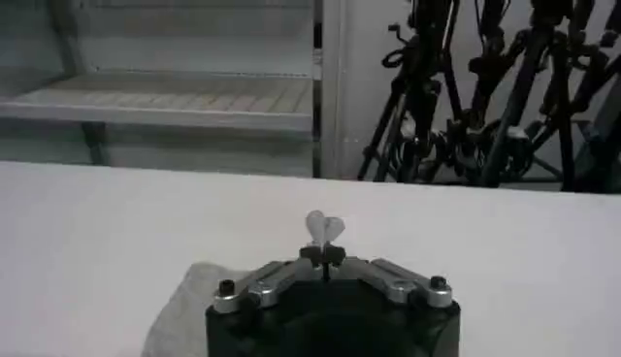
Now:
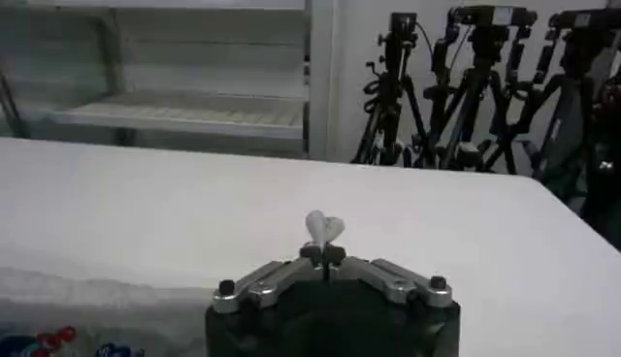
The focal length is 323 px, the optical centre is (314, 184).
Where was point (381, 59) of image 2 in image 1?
[410, 20]
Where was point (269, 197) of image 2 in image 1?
hidden
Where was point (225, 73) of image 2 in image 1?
[208, 46]
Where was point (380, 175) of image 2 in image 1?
[456, 202]
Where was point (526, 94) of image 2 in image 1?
[588, 62]
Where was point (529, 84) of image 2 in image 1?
[594, 49]
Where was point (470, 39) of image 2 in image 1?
out of view
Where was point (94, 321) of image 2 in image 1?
out of view
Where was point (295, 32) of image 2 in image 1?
out of view
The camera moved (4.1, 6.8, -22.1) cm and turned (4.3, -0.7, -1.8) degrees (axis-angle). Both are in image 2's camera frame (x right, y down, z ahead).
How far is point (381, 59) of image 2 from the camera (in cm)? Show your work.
Match in image 1: (410, 20)
Lens distortion: small
Without the rotation = (410, 20) rotated by (-4.3, 0.7, 1.8) degrees = (416, 52)
Shift in x = 416 − 381 = 35 px
Pixels from centre = 416 − 314 = 102 px
Depth = (focal length × move right − pixels from centre × move ahead) / shift = (323 × 4.1 − 102 × (-22.1)) / 35 = (1324.3 − (-2254.2)) / 35 = 3578.5 / 35 = 102.2 cm
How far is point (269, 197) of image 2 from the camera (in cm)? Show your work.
Match in image 1: hidden, so can't triangulate
Depth by eye ≈ 48.4 cm
